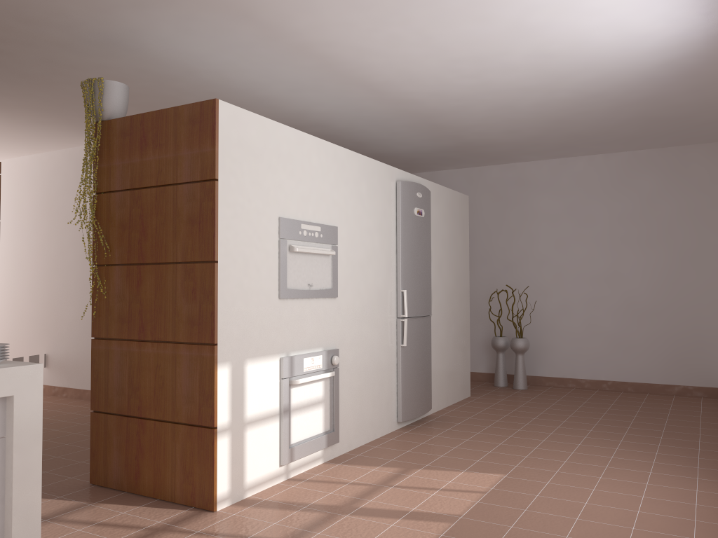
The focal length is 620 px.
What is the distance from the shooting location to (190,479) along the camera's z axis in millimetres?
3046

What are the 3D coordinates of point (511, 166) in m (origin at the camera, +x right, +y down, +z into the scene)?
(1.74, -1.17, 7.09)

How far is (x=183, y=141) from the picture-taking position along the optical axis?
3131mm

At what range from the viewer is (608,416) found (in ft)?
17.0

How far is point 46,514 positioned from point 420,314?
9.61 ft

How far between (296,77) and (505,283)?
3.85 m

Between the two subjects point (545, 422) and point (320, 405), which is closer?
point (320, 405)

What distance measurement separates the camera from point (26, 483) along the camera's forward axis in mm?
2192

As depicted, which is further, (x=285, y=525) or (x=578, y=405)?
(x=578, y=405)

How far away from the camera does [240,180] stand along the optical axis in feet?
10.4

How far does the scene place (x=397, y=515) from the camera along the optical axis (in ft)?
9.60

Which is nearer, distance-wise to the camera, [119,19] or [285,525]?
[285,525]

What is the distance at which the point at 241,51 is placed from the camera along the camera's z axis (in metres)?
3.74

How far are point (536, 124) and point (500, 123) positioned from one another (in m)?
0.31

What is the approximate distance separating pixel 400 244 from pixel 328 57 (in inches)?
60.1

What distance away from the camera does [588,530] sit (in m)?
2.73

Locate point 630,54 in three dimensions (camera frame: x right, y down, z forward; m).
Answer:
(1.66, -1.31, 3.80)

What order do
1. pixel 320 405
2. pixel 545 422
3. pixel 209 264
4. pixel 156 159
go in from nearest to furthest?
pixel 209 264 < pixel 156 159 < pixel 320 405 < pixel 545 422

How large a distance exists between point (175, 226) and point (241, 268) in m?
0.39

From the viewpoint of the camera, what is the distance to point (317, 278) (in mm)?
3780

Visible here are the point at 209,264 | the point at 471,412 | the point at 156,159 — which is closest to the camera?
the point at 209,264

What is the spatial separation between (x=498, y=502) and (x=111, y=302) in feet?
7.45

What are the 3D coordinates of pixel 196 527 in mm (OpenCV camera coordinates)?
(-725, 1158, 2778)
